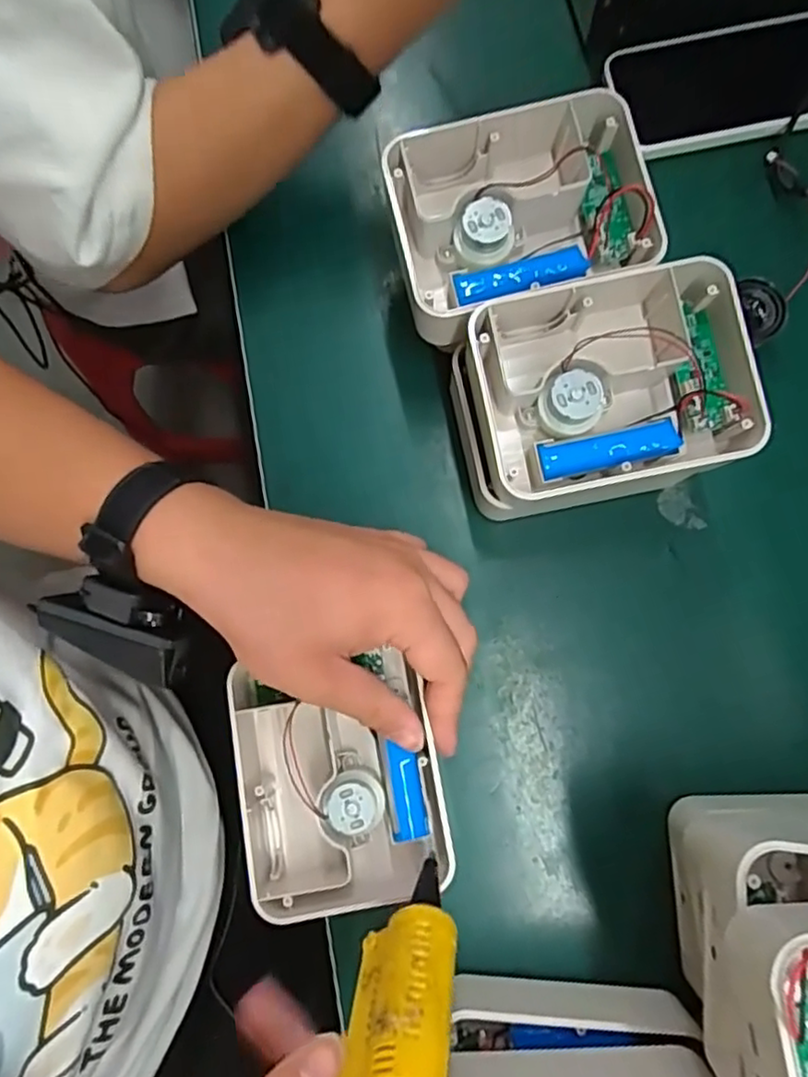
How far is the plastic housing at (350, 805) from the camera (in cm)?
33.0
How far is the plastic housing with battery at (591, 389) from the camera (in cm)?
32.0
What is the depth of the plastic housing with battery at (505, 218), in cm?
34.0
